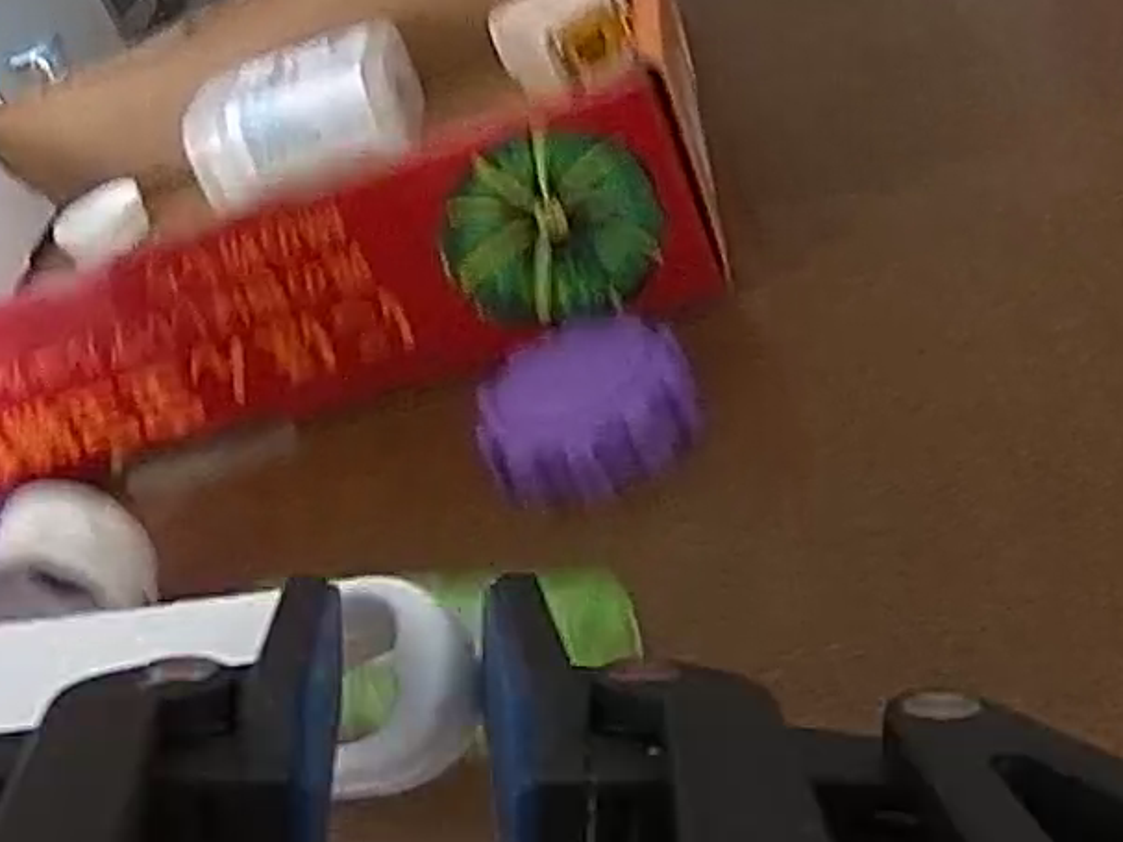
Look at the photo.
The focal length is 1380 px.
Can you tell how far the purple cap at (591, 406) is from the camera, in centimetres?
31.4 cm
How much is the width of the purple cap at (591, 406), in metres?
0.052 m
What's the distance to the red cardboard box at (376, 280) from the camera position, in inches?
14.3 in
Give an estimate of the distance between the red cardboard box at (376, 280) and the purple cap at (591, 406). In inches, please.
3.0 in
